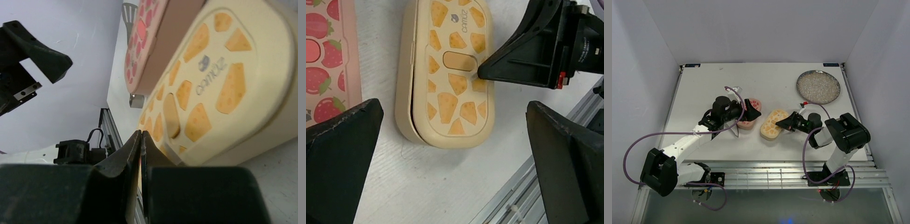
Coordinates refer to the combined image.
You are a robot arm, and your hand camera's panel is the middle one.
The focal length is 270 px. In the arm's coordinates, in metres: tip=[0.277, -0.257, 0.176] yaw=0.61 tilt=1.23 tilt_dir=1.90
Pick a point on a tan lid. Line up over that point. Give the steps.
Tan lid: pixel (453, 26)
Where the gripper would land: (360, 122)
Gap right in the image ~ 0.078 m
Gap up in the image ~ 0.109 m
Image right, in the arm's axes = (cos(yaw), sin(yaw)) = (cos(0.61), sin(0.61)) = (0.820, 0.573)
Image up, in the arm's axes = (-sin(yaw), cos(yaw)) = (-0.573, 0.820)
Move = gap right * image right + gap up * image up = 0.078 * (0.820, 0.573) + 0.109 * (-0.573, 0.820) = (0.002, 0.134) m
New position = tip + move = (0.277, -0.257) + (0.002, 0.134) = (0.279, -0.123) m
Distance to move = sqrt(0.002**2 + 0.134**2) = 0.134 m
Lined up before moving (within 0.02 m)? 0.134 >= 0.02, so no
